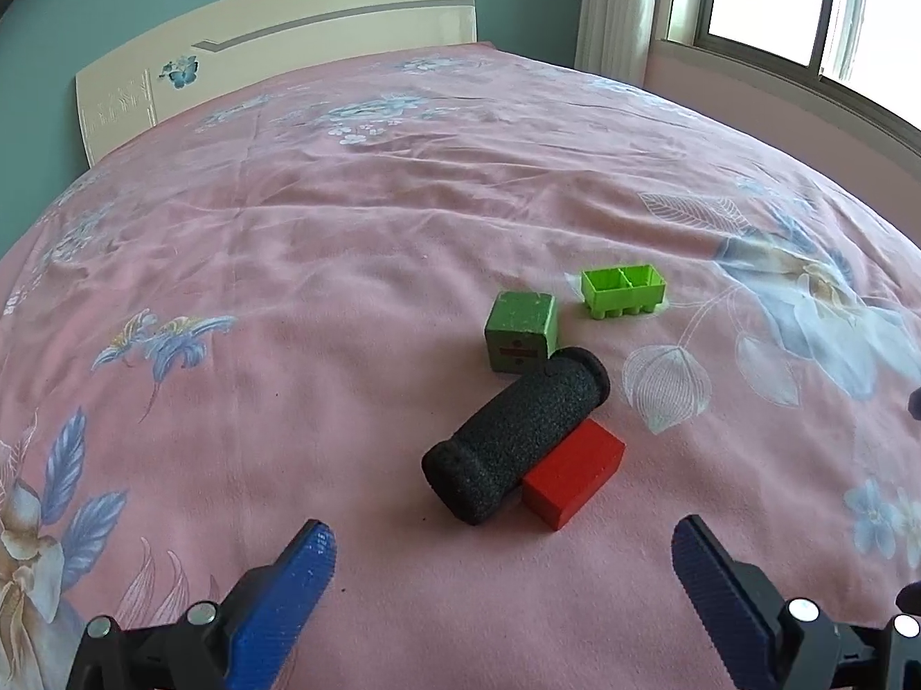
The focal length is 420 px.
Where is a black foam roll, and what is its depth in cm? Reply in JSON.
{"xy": [514, 440], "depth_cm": 15.3}
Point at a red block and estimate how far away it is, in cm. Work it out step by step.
Position in the image: (573, 473)
Endpoints: (533, 512), (611, 434)
Apparent span = √((611 - 533)² + (512 - 434)²) = 110 px
Real span ≈ 4.3 cm
Depth = focal length × real span / apparent span = 420 × 4.3 / 110 = 16.4 cm
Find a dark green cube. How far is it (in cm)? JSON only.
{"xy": [521, 331], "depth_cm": 18.9}
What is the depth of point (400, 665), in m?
0.118
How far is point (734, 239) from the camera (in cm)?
28.9
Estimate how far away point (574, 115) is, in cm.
52.8
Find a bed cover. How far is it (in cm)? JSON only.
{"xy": [295, 292], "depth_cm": 23.7}
